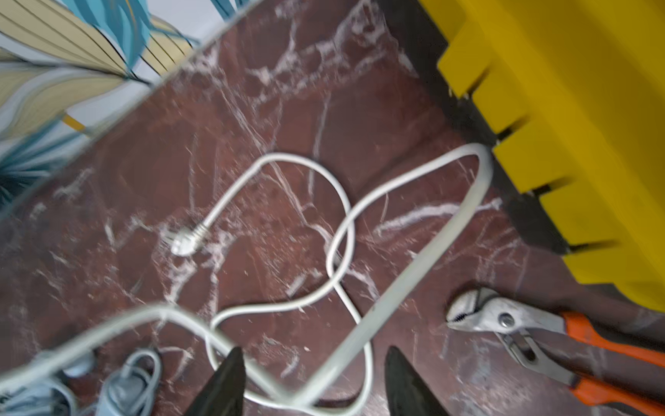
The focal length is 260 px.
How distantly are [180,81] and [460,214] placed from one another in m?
0.411

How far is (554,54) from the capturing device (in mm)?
105

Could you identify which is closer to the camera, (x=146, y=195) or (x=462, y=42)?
(x=462, y=42)

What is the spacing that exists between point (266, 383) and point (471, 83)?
0.334 m

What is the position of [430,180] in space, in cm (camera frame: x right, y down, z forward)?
(9.7, -2.6, 26.8)

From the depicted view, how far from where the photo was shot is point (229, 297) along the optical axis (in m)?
0.322

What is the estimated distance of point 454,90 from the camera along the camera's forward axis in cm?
14.4

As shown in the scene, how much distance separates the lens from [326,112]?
0.999 ft

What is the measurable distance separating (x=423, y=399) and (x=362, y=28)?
1.086ft

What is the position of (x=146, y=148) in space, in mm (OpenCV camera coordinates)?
(-290, -87, 382)

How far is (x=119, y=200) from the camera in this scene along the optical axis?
39.1cm

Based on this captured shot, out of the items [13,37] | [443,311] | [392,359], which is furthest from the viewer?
[13,37]

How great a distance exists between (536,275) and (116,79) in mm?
597

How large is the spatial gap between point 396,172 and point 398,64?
4.33 inches

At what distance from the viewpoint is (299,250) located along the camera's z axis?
0.301 meters

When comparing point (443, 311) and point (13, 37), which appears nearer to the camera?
point (443, 311)

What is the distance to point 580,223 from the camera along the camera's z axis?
114mm

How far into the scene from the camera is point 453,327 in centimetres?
24.3

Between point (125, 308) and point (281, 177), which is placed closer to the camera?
point (281, 177)

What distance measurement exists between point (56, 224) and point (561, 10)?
68.2cm

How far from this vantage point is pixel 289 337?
296mm

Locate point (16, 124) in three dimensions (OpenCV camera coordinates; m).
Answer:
(-0.510, -0.125, 0.377)

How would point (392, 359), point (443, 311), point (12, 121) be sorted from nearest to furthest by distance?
point (392, 359), point (443, 311), point (12, 121)
